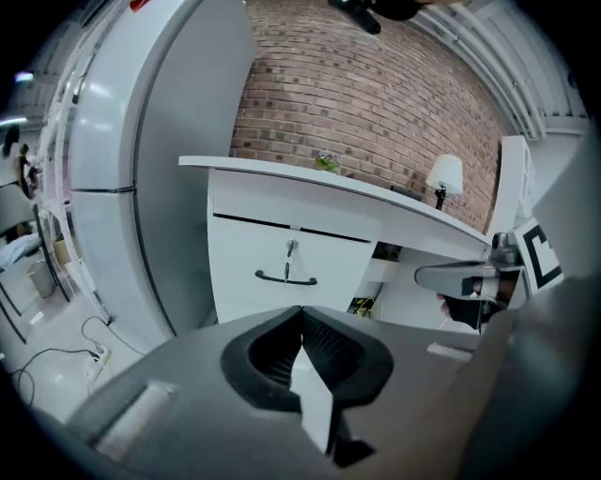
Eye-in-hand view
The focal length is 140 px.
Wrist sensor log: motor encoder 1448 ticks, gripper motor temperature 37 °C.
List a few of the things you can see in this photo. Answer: Desk, lamp, brick wall, plant, gripper jaws
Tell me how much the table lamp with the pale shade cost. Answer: Can't tell its price from a photo
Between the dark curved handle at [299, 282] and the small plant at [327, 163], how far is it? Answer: Approx. 50.6 centimeters.
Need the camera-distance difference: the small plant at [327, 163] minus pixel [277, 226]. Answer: Approx. 30.6 centimeters.
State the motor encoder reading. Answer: 1448 ticks
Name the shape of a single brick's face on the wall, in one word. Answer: Rectangular
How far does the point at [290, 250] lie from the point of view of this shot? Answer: Approx. 24.1 centimeters.
